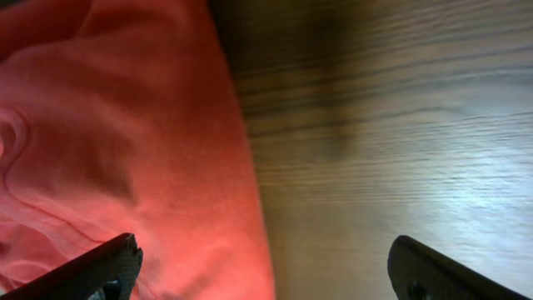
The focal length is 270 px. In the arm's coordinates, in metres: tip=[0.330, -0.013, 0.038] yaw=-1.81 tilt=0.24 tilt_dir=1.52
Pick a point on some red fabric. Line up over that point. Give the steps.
Red fabric: at (125, 162)
Going straight down, the gripper lands at: (286, 178)
Offset right in the image ~ -0.089 m
Offset up in the image ~ 0.001 m
Image right, in the arm's axes = (cos(yaw), sin(yaw)) = (cos(-1.81), sin(-1.81)) = (-0.237, -0.972)
Image up, in the arm's axes = (-sin(yaw), cos(yaw)) = (0.972, -0.237)
Move = offset right * image right + offset up * image up = -0.089 * (-0.237, -0.972) + 0.001 * (0.972, -0.237) = (0.022, 0.086) m
New position = tip + move = (0.330, -0.013) + (0.022, 0.086) = (0.352, 0.073) m
Length of the move = sqrt(0.022**2 + 0.086**2) = 0.089 m
Lined up before the move (within 0.02 m)? 0.089 >= 0.02, so no
